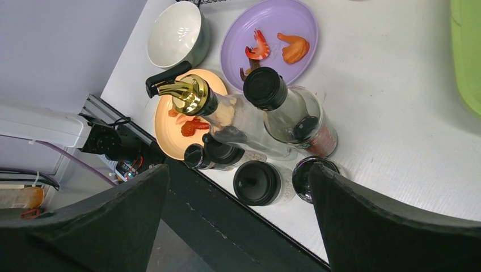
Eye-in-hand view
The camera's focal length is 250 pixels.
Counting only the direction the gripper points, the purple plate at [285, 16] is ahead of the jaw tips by 40.1 centimeters.
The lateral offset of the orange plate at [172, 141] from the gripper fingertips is 15.1 centimeters left.
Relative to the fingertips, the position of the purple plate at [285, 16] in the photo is higher.
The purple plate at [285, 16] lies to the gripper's right.
